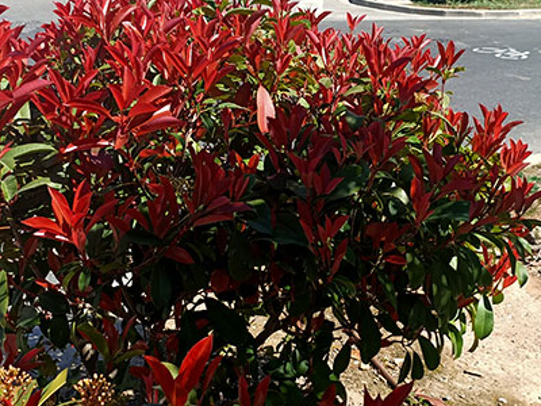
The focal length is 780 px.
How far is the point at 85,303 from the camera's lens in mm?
2286

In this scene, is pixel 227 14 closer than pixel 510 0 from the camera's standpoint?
Yes

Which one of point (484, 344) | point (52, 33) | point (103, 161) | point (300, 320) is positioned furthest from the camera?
point (484, 344)

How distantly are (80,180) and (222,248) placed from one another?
447 millimetres

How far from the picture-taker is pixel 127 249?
2.09 m

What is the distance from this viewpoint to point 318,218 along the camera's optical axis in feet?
6.94

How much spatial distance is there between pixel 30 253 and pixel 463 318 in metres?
1.41

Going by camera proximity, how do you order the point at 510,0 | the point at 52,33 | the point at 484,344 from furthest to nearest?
the point at 510,0
the point at 484,344
the point at 52,33

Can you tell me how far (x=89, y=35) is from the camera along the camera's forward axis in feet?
9.60

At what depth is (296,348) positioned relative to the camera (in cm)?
238

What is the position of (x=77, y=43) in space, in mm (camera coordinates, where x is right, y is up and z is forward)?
(-699, 578, 2847)

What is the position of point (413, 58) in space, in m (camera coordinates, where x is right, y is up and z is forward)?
(0.55, 0.55, 2.95)

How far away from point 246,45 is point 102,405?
146 cm

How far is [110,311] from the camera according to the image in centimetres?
227

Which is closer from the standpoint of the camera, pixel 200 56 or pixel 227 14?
pixel 200 56

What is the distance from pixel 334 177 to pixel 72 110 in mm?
739

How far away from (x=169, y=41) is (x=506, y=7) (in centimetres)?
1518

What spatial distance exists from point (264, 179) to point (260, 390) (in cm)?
70

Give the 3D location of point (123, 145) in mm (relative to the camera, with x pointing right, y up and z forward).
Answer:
(-389, 153, 2076)

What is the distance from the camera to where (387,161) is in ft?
7.66

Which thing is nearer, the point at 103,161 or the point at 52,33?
the point at 103,161

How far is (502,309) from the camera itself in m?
4.31

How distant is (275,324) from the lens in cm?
249
